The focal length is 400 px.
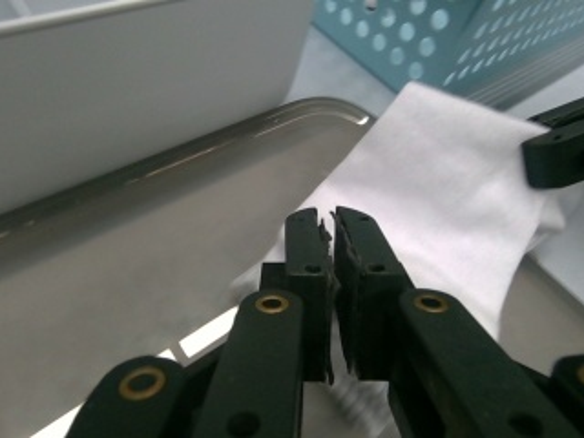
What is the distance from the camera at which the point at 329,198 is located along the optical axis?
16.0 cm

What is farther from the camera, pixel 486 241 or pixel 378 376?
pixel 486 241

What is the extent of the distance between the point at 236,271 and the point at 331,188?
51mm

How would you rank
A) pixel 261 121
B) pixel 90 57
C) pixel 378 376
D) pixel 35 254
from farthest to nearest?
pixel 261 121, pixel 35 254, pixel 90 57, pixel 378 376

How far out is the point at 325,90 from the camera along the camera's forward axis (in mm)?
238

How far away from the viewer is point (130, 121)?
0.500 feet

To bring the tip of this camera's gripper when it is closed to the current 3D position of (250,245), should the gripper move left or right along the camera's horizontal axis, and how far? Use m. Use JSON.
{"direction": "left", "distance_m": 0.025}

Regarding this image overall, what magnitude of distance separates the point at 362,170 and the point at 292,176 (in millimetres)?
43

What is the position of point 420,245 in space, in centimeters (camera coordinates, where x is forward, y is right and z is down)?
(15.7, 5.1, 1.0)

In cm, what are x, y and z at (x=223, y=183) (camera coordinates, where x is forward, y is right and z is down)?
(18.2, -3.1, -1.6)

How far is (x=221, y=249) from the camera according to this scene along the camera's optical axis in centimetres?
16.3

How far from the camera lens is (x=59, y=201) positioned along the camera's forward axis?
0.517 ft

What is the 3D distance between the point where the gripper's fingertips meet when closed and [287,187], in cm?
7.9

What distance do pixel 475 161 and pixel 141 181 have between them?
0.14 m

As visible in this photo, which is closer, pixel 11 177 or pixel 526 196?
pixel 11 177

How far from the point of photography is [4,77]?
109mm

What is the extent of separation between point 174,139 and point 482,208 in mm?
134

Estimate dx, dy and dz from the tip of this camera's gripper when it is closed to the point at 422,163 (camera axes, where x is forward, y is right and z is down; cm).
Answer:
(4.4, 4.4, -3.0)

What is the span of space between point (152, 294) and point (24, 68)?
83mm

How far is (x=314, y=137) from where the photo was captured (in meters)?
0.21

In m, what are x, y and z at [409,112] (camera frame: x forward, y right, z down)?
(0.156, 0.046, -0.042)

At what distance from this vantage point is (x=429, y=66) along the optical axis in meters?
0.22

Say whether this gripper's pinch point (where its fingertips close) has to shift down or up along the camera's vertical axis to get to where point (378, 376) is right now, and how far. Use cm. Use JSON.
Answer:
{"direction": "down", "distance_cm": 1.8}

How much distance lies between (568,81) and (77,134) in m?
0.33

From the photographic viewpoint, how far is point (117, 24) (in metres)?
0.12

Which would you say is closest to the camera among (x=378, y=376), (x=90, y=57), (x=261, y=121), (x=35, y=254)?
(x=378, y=376)

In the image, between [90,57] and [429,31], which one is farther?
[429,31]
